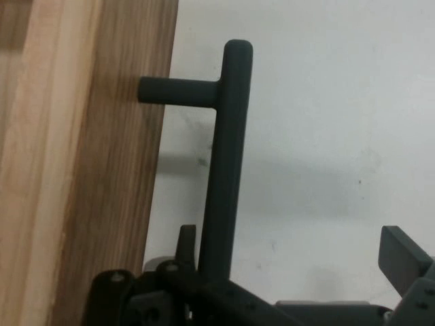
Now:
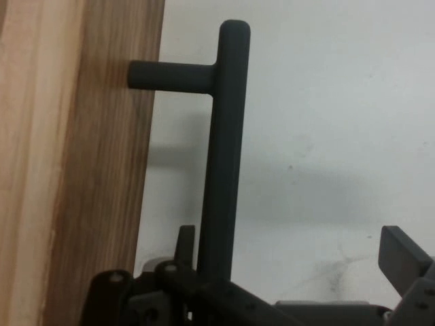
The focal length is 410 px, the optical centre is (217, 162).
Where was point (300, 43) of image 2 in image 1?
[372, 54]
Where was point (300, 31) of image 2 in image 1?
[371, 42]
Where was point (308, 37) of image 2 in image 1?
[380, 48]
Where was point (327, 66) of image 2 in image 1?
[399, 78]
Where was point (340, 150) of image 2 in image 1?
[414, 161]
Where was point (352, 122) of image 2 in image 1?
[426, 133]
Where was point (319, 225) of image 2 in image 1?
hidden
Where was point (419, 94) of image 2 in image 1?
out of view
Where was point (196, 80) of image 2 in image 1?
moved
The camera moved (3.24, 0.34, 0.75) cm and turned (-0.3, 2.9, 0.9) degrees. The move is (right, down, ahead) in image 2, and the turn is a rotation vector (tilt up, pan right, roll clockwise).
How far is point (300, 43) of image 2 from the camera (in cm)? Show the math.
In image 1: (372, 54)
Lens distortion: small
Corrected for the turn = (372, 54) rotated by (0.3, -2.9, -0.9) degrees = (347, 51)
Shift in x = 347 - 300 = 47 px
Pixels from centre = 347 - 217 = 130 px
Depth = (focal length * move right - pixels from centre * move ahead) / shift = (410 * 3.24 - 130 * 0.75) / 47 = (1328.4 - 97.5) / 47 = 1230.9 / 47 = 26.2 cm
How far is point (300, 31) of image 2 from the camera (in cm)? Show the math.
In image 1: (371, 42)
Lens distortion: small
Corrected for the turn = (371, 42) rotated by (0.3, -2.9, -0.9) degrees = (346, 40)
Shift in x = 346 - 300 = 46 px
Pixels from centre = 346 - 217 = 129 px
Depth = (focal length * move right - pixels from centre * move ahead) / shift = (410 * 3.24 - 129 * 0.75) / 46 = (1328.4 - 96.75) / 46 = 1231.65 / 46 = 26.8 cm
